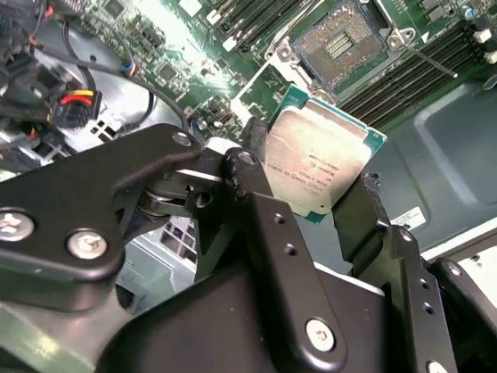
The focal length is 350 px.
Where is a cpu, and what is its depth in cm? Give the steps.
Location: (316, 158)
Opposite edges: (267, 132), (354, 181)
Size in the image = sqrt((354 - 267)^2 + (181 - 132)^2) = 100 px
Physical size ≈ 4.3 cm
Depth = focal length * physical size / size in the image = 350 * 4.3 / 100 = 15.1 cm
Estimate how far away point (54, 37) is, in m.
0.274
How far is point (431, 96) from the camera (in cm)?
30.0
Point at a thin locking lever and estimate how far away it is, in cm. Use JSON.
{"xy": [428, 60], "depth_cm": 28.1}
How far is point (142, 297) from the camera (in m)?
0.330
